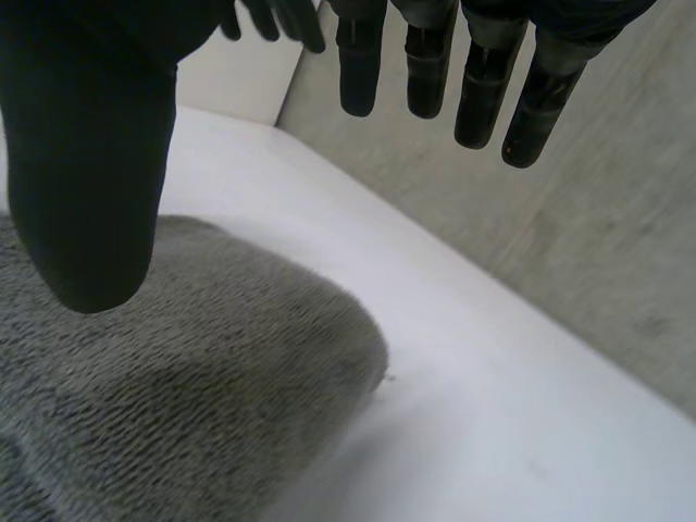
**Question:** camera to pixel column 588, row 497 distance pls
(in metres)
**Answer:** Roughly 0.311 m from the viewpoint.

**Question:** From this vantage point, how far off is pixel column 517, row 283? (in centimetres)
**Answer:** Approximately 64.5 cm.

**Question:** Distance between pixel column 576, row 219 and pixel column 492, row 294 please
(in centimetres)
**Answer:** Somewhere around 15.6 cm.

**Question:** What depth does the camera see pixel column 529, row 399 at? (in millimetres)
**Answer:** Somewhere near 393 mm.

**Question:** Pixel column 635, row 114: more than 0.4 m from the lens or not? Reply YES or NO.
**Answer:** YES

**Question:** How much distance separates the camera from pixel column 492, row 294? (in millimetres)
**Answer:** Approximately 595 mm.

